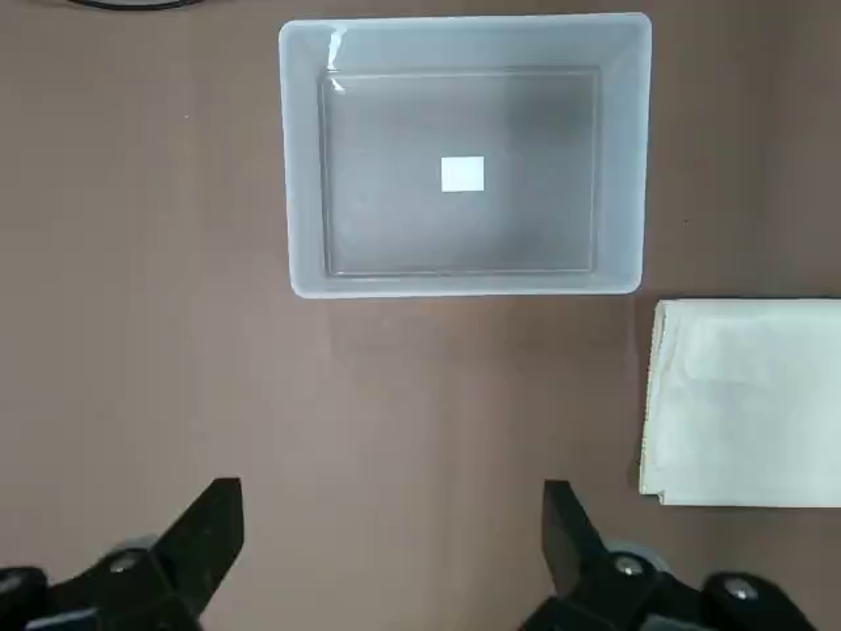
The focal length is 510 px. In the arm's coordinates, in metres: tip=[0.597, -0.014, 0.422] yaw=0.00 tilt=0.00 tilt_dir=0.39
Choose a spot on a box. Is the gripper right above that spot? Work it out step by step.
Box: at (304, 158)
Where the gripper would land: (420, 320)
Gap right in the image: about -0.110 m
Gap up in the image: about 0.167 m
Image right, in the arm's axes = (cos(yaw), sin(yaw)) = (cos(0.00), sin(0.00)) = (1.000, 0.000)
Image up, in the arm's axes = (-sin(yaw), cos(yaw)) = (0.000, 1.000)
Move = gap right * image right + gap up * image up = -0.110 * (1.000, 0.000) + 0.167 * (0.000, 1.000) = (-0.110, 0.167) m
New position = tip + move = (0.597, -0.014) + (-0.110, 0.167) = (0.487, 0.153) m
Length of the move = sqrt((-0.110)^2 + 0.167^2) = 0.200 m
Lined up (within 0.02 m)? 0.200 >= 0.02, so no
